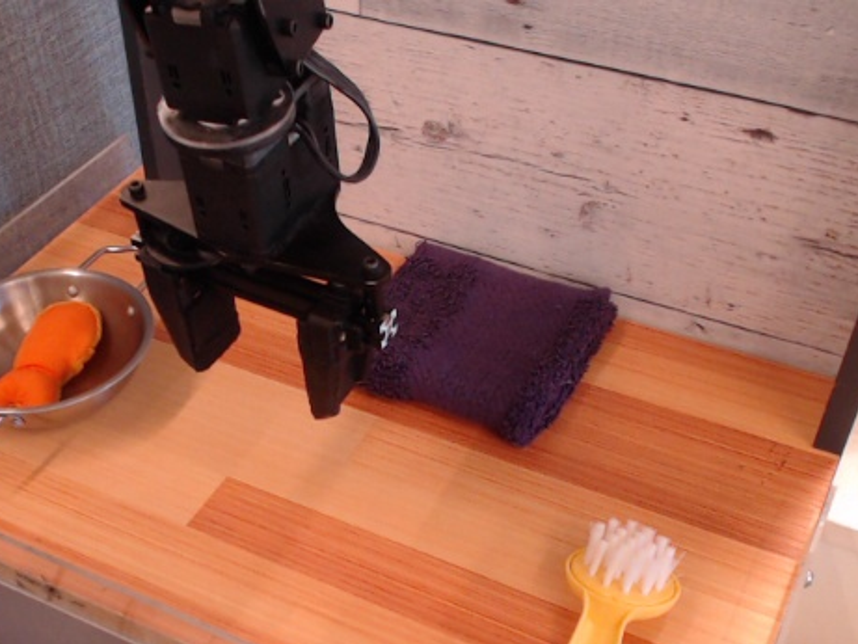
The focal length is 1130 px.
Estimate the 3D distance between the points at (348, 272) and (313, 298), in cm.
2.4
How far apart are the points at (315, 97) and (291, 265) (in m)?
0.05
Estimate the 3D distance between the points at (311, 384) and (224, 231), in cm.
5.9
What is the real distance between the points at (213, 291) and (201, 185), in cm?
6.6
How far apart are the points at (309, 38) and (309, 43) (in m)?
0.002
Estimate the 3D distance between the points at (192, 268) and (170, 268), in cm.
0.9
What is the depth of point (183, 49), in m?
0.31
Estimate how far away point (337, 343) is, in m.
0.36
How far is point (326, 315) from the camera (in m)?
0.35
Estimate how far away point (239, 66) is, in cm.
30.6
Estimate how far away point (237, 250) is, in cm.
35.3
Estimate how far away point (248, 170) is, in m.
0.33
